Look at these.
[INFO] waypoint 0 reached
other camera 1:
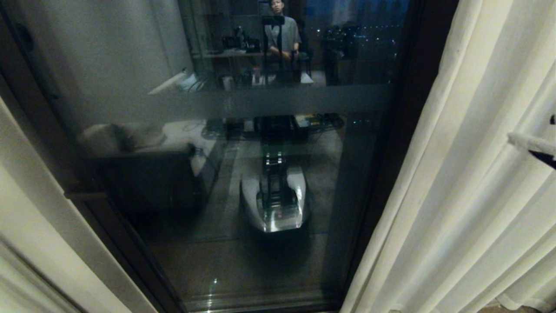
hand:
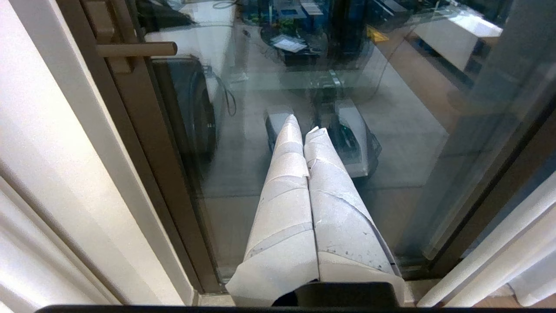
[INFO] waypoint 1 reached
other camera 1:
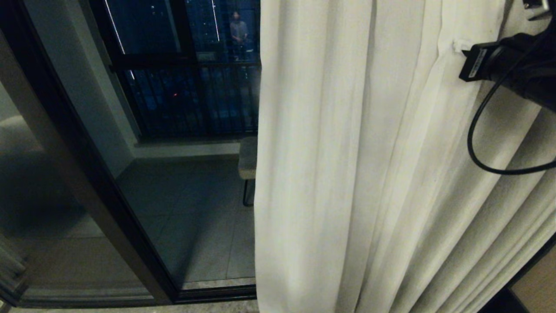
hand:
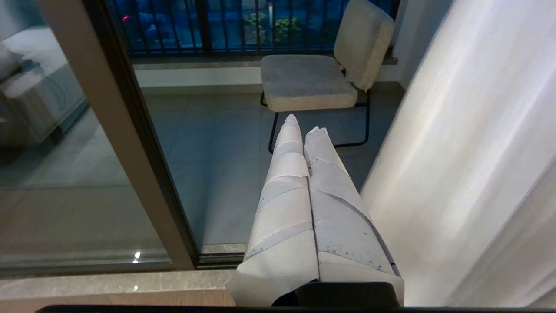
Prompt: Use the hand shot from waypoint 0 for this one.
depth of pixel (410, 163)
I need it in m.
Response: The depth is 0.795 m.

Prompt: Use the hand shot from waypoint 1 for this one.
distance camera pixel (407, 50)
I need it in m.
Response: Roughly 2.518 m.

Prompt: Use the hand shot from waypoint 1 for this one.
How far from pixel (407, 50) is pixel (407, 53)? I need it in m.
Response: They're about 0.023 m apart.

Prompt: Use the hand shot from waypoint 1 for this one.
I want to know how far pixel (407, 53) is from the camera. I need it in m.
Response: Close to 2.533 m.

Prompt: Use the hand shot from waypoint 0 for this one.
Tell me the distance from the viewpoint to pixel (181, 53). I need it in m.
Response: I'd estimate 0.541 m.

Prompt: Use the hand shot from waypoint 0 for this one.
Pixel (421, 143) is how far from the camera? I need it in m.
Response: Roughly 0.743 m from the viewpoint.

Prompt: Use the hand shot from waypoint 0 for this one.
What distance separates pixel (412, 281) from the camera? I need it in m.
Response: Looks like 1.240 m.

